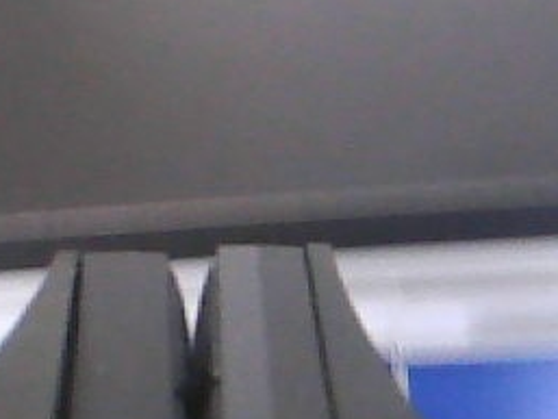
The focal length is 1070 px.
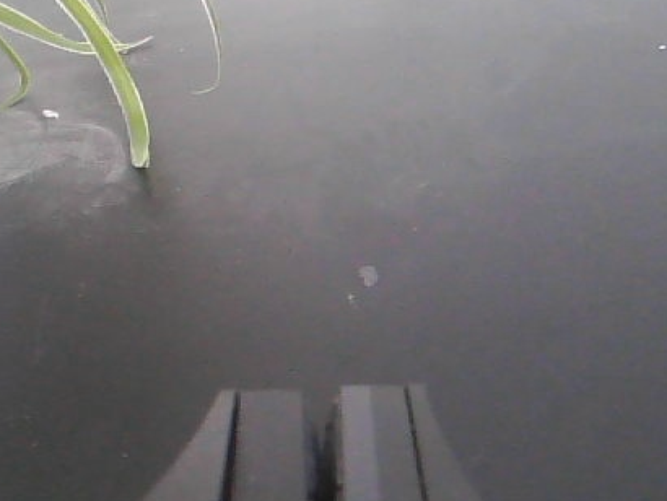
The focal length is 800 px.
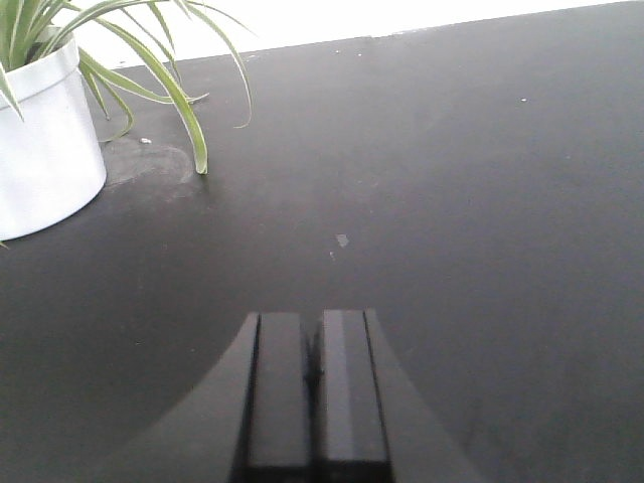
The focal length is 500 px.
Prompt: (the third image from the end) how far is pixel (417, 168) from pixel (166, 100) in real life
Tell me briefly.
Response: Roughly 8.9 centimetres in a straight line.

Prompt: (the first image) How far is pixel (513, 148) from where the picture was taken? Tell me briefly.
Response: Close to 32.6 centimetres.

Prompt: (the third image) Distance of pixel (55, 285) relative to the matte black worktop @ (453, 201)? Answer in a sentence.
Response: My estimate is 29.9 centimetres.

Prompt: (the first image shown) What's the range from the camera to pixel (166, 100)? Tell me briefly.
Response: Maybe 35.7 centimetres.

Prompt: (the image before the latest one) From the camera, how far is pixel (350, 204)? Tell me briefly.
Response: Depth: 40.1 centimetres.

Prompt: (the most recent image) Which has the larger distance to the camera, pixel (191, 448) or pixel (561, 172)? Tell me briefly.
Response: pixel (561, 172)

